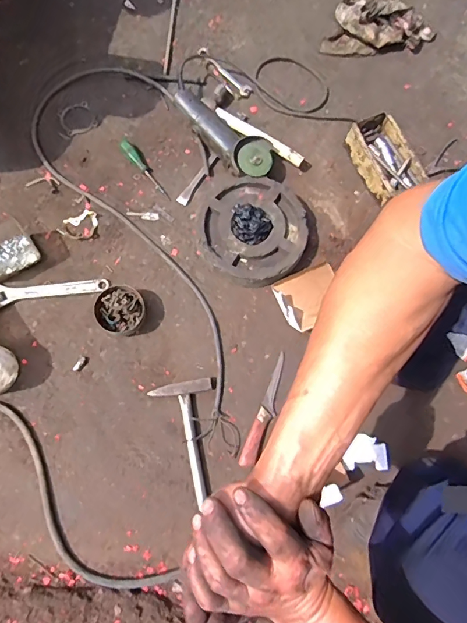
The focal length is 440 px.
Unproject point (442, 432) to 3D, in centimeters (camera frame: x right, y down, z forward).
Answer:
(44.2, 25.6, 93.5)

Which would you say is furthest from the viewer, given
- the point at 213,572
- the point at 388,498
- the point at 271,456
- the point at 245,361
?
the point at 245,361

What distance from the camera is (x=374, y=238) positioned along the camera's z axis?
0.367m

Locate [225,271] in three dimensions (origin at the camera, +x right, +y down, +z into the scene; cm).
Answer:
(-1.8, -8.7, 95.6)

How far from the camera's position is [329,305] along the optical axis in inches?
14.89

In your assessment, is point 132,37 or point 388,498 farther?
point 132,37

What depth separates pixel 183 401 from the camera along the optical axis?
911mm

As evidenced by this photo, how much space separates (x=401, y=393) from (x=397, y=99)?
77.0 cm

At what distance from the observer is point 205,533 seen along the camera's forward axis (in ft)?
1.095

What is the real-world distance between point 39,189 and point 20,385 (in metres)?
0.458

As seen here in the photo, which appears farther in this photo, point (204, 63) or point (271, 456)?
point (204, 63)

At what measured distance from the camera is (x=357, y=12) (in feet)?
3.779

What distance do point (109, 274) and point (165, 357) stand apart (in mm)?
230

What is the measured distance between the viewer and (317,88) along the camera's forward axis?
1142mm

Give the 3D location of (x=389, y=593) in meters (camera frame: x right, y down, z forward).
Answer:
(0.176, 0.319, 0.502)

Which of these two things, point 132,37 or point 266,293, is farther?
point 132,37

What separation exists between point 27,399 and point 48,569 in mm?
325

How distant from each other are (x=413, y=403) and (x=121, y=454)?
620 millimetres

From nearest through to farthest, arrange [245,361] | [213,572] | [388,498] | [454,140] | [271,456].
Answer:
[213,572] → [271,456] → [388,498] → [245,361] → [454,140]

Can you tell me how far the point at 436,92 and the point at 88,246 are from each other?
0.970 m

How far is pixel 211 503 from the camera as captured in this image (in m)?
0.337

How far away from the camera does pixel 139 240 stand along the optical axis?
102.9 centimetres

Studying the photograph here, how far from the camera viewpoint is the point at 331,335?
0.370 meters
